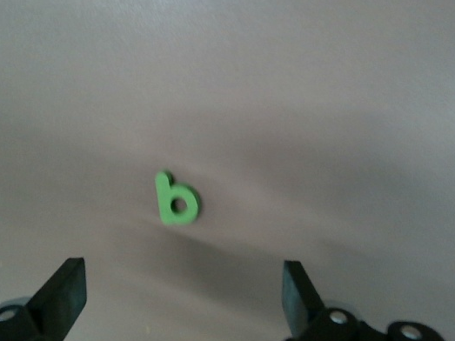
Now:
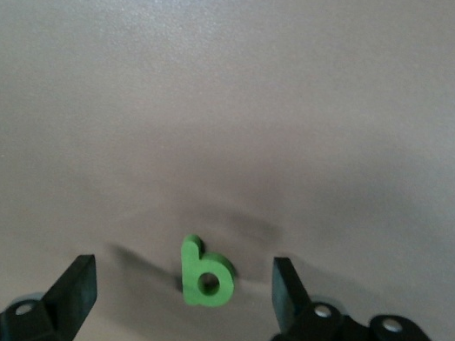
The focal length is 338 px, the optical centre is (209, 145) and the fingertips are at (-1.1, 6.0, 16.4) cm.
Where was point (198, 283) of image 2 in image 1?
[171, 206]
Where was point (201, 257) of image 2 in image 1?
[171, 186]
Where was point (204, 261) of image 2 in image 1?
[174, 188]
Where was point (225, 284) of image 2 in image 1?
[192, 206]
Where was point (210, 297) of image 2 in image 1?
[181, 217]
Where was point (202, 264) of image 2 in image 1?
[172, 190]
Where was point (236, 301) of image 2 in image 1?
[204, 225]
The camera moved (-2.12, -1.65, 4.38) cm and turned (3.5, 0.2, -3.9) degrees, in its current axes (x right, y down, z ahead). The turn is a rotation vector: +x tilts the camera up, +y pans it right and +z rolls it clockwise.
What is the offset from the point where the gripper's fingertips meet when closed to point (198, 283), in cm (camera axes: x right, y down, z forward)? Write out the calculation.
Same point in image 1: (171, 206)
Lens distortion: small
With the camera's turn undone = (171, 206) rotated by (-3.5, -0.2, 3.9) degrees = (164, 225)
Shift in y = 225 - 283 = -58 px
Pixels from centre = 225 - 145 = 80 px
Depth = (focal length × move down - pixels from centre × move ahead) / shift = (338 × (-1.65) - 80 × 4.38) / (-58) = (-557.7 - 350.4) / (-58) = -908.1 / (-58) = 15.7 cm
Right of the camera = (x - centre x) × depth / focal length = (198 - 209) × 15.7 / 338 = -0.5 cm
Down from the camera = (y - centre y) × depth / focal length = (283 - 145) × 15.7 / 338 = 6.4 cm
From the fingertips = (right, down, depth) - fingertips = (-0.5, 6.4, 15.7) - (-1.1, 6.0, 16.4) = (0.6, 0.4, -0.7) cm
Between the fingers? yes
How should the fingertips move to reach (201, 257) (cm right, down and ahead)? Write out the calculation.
Same point in image 1: (171, 186)
Lens distortion: small
With the camera's turn undone = (171, 186) rotated by (-3.5, -0.2, 3.9) degrees = (166, 204)
Shift in y = 204 - 257 = -53 px
Pixels from centre = 204 - 145 = 59 px
Depth = (focal length × move down - pixels from centre × move ahead) / shift = (338 × (-1.65) - 59 × 4.38) / (-53) = (-557.7 - 258.42) / (-53) = -816.12 / (-53) = 15.4 cm
Right of the camera = (x - centre x) × depth / focal length = (201 - 209) × 15.4 / 338 = -0.4 cm
Down from the camera = (y - centre y) × depth / focal length = (257 - 145) × 15.4 / 338 = 5.1 cm
From the fingertips = (right, down, depth) - fingertips = (-0.4, 5.1, 15.4) - (-1.1, 6.0, 16.4) = (0.7, -0.9, -1.0) cm
Between the fingers? yes
